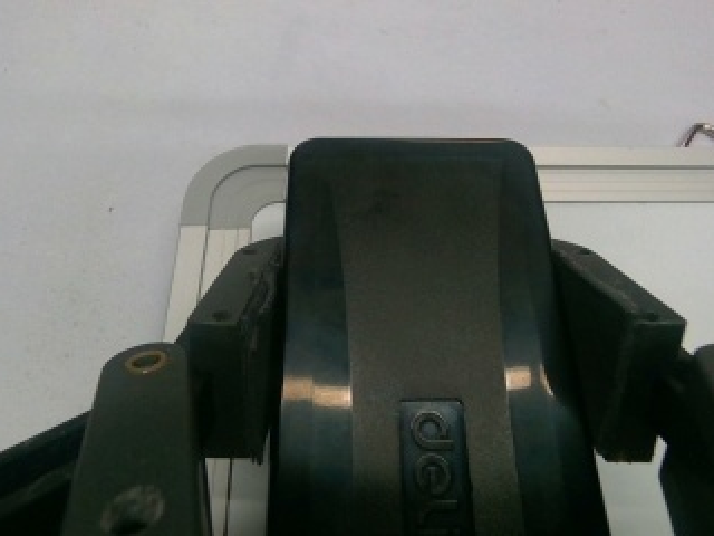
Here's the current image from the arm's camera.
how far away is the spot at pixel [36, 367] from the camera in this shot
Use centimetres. 11.5
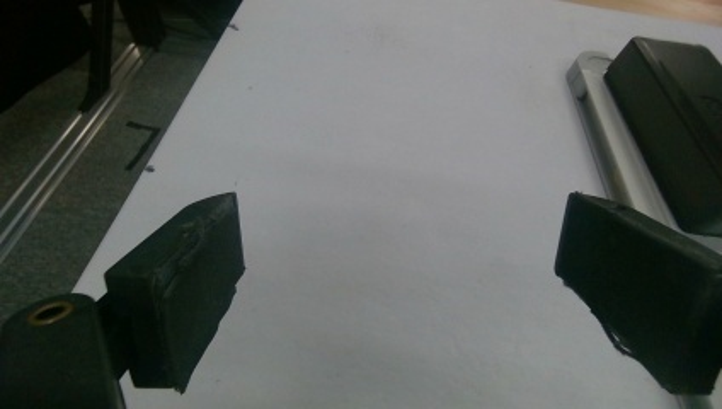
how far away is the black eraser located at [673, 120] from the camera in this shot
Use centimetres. 19.4
